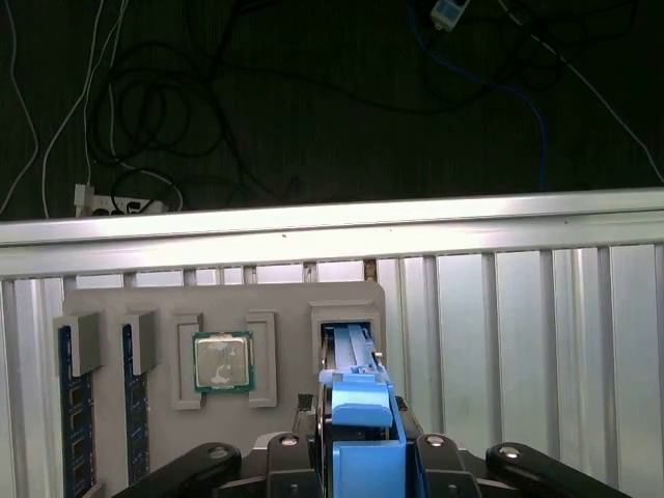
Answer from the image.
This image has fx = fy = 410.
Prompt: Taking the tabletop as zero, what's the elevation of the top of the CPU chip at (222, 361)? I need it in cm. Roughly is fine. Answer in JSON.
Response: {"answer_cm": 2}

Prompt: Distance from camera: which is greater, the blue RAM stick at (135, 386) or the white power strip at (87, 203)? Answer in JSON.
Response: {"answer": "white power strip"}

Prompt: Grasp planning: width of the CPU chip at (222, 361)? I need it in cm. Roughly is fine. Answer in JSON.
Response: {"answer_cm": 4}

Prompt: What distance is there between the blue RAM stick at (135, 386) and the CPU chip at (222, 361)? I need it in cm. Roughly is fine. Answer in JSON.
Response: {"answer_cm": 5}

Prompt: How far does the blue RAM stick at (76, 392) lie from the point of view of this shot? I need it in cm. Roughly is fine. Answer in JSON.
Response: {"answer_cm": 25}

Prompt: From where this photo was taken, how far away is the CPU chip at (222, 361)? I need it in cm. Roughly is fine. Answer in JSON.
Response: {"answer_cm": 25}

